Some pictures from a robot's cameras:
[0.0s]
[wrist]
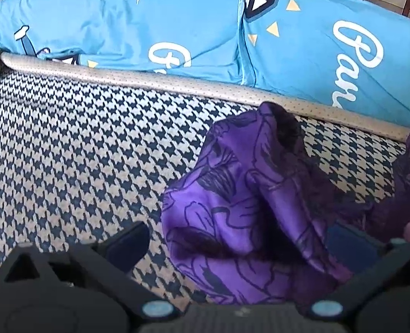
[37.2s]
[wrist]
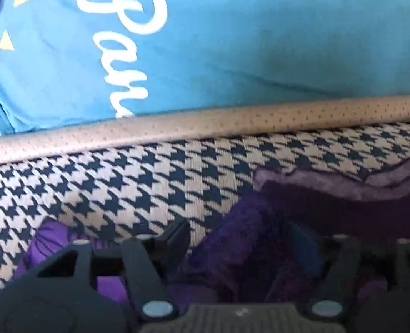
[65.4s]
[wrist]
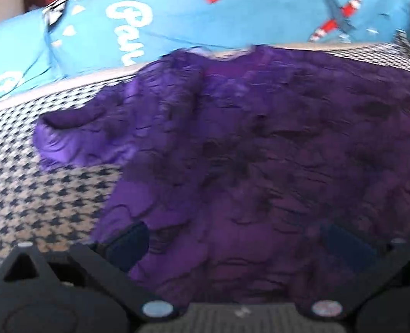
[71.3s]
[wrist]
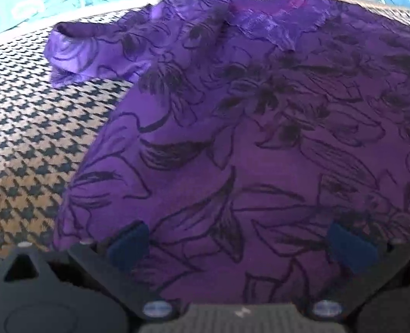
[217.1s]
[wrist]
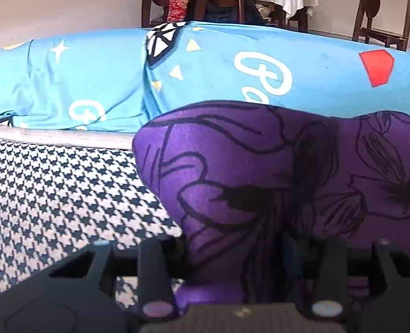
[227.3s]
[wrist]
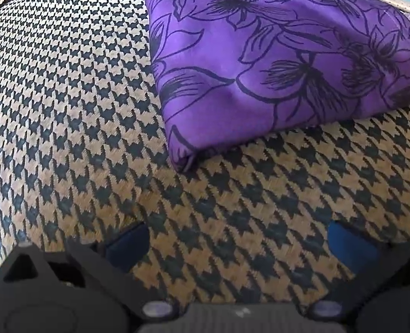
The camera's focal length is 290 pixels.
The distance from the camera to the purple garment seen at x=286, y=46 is 20.7 cm.
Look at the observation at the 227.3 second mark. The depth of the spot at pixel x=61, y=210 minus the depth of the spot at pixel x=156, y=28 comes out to -4.7 cm.
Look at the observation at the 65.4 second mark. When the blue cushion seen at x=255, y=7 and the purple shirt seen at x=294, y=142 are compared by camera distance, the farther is the blue cushion.
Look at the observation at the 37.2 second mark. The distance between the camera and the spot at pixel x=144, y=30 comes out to 22.6 cm.
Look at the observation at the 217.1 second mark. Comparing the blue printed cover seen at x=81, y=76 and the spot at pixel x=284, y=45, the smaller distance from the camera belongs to the spot at pixel x=284, y=45.
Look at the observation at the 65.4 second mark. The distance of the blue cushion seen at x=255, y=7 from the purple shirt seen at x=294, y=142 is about 38.5 cm.
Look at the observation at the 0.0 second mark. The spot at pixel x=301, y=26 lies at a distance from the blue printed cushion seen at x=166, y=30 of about 21.4 cm.
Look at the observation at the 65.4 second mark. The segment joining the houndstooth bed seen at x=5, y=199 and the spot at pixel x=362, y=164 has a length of 41.8 cm.
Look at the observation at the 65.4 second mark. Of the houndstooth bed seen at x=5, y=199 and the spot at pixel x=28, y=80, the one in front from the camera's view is the houndstooth bed seen at x=5, y=199.
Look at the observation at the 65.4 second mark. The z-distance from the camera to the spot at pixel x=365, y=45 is 58.7 cm.
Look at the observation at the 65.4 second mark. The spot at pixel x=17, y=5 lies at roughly 136.8 cm from the camera.
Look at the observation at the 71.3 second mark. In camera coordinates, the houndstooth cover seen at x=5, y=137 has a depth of 25.4 cm.
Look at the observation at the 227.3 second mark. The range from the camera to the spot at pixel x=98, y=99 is 25.8 cm.
